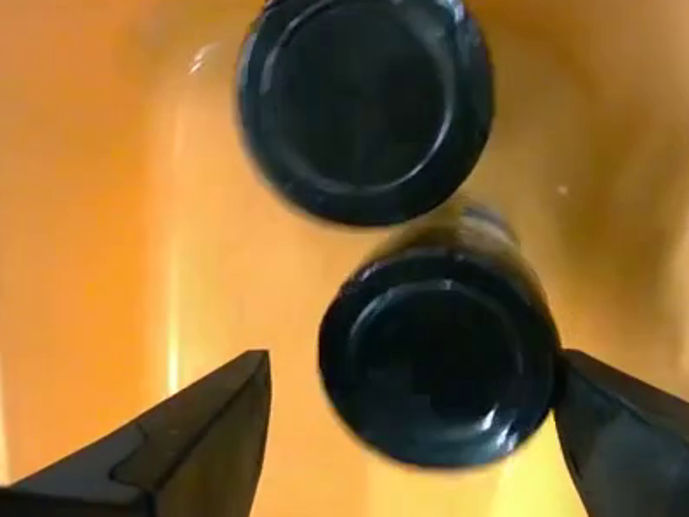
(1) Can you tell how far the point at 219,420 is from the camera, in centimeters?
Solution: About 7.7 cm.
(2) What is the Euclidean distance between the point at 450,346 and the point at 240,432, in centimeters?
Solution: It comes to 3.6 cm.
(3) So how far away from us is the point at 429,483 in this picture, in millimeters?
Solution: It's roughly 221 mm from the lens.
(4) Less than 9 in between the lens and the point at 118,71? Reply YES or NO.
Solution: YES
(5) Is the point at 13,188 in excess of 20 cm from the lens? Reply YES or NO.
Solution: NO
